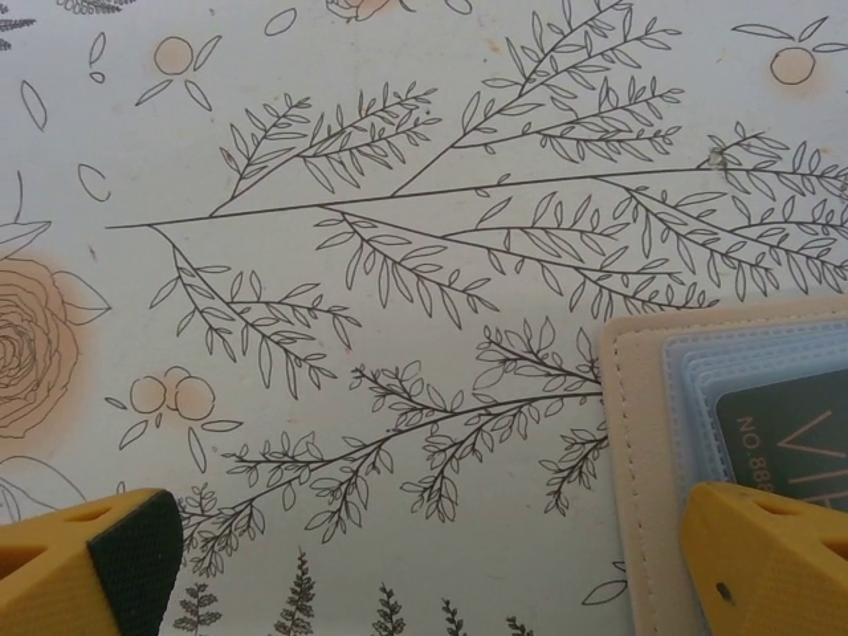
[request] Where do I need to move, side to side and up and down, to be pointing at the dark card? [centimetres]
[reply] Go 6.5 cm right and 1.3 cm up.
[request] How far apart sideways are the gripper tips and the card holder at [763, 343], and in what direction? [centimetres]
[reply] It's 6.4 cm right.
[request] Along the line the hand is pointing, how far ahead of the fingertips does the dark card lie? [centimetres]
[reply] The dark card is 0.8 cm ahead.
